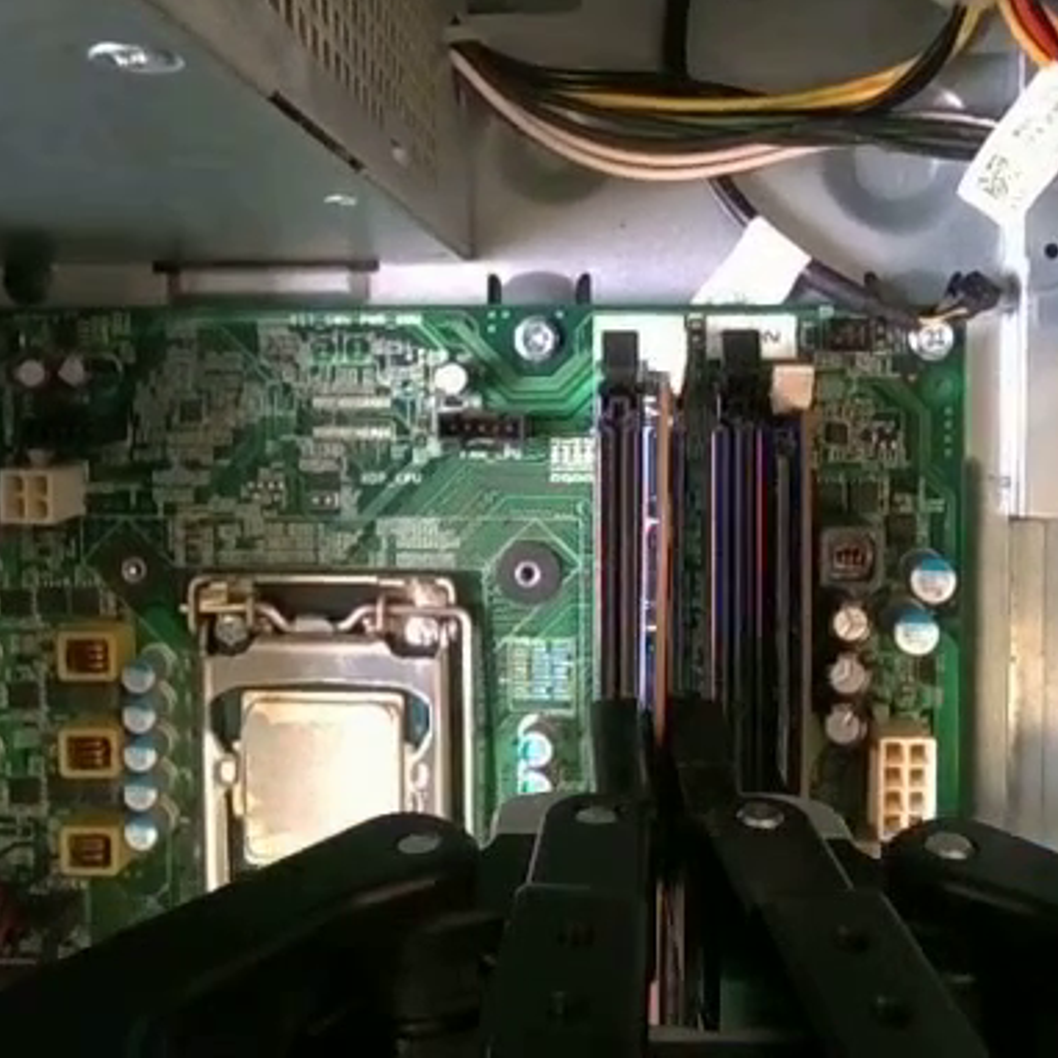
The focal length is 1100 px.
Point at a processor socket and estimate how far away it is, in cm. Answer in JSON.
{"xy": [336, 671], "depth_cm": 20.1}
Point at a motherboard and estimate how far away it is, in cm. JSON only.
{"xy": [98, 607], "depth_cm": 20.6}
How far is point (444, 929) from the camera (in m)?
0.103
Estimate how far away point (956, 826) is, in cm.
11.3
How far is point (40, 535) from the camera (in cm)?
20.7
